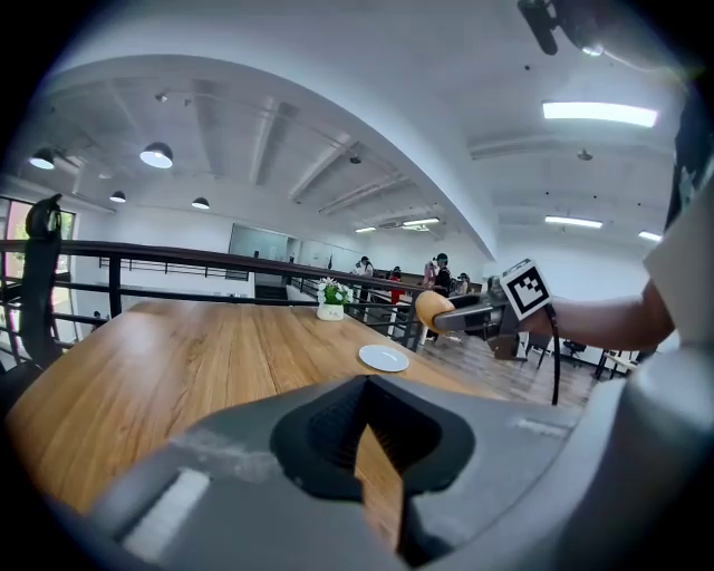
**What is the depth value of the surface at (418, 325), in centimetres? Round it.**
190

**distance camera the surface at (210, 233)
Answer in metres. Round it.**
4.38

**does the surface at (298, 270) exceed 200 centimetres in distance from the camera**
Nope.

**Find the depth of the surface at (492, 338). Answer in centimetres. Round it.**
24

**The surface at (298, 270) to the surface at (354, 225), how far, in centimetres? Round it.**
540

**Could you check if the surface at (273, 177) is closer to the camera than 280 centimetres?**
Nope.

